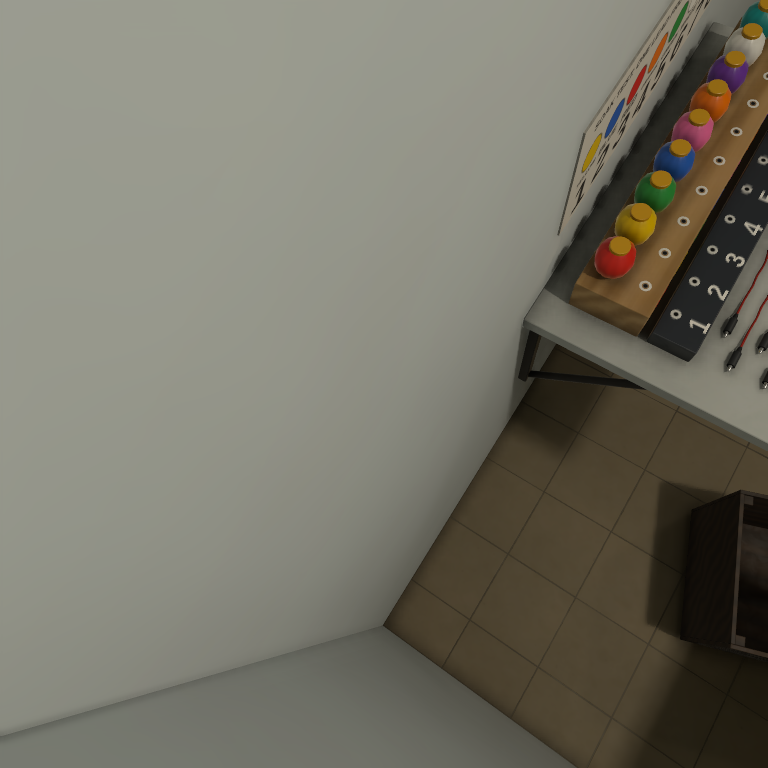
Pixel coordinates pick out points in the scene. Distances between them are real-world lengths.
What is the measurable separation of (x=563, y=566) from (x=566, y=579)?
0.108 feet

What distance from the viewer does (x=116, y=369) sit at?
0.712 feet

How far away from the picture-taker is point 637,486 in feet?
5.293

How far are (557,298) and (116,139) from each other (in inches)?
35.28

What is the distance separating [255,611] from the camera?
0.520 meters

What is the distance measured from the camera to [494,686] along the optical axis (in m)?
1.490

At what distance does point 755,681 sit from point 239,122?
5.710ft

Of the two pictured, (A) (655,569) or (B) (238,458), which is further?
(A) (655,569)

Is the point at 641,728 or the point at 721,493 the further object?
the point at 721,493

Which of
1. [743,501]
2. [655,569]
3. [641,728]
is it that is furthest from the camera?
[655,569]

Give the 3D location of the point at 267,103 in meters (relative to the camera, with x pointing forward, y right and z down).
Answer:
(0.215, -0.042, -0.102)

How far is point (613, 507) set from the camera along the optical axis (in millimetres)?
1602

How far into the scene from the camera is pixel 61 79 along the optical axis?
0.486 ft

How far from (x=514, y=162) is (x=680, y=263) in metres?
0.523

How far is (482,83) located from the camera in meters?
0.367

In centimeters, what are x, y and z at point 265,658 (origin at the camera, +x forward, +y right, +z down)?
(63.9, -12.8, 29.6)

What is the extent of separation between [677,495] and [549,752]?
2.369 feet

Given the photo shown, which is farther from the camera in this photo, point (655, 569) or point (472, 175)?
point (655, 569)

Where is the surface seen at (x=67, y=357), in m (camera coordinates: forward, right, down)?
(0.195, -0.104, -0.009)

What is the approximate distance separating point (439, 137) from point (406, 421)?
1.138 feet

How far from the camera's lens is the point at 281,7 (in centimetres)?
19.8

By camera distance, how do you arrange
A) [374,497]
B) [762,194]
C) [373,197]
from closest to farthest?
1. [373,197]
2. [374,497]
3. [762,194]

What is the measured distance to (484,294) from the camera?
658 mm
